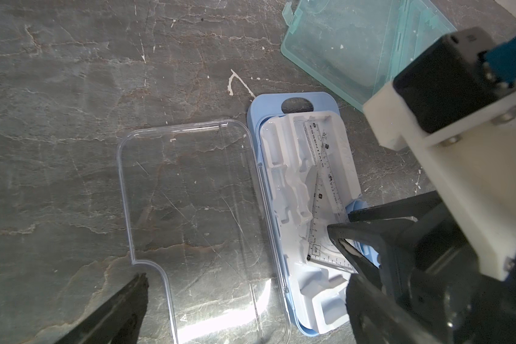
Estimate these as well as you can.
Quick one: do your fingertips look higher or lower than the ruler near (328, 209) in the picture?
Lower.
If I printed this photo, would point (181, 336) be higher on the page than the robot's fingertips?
No.
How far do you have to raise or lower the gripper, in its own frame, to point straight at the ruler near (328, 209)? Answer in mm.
24 millimetres down.
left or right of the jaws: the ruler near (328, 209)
Right.
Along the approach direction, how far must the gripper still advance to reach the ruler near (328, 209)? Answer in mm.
93 millimetres.
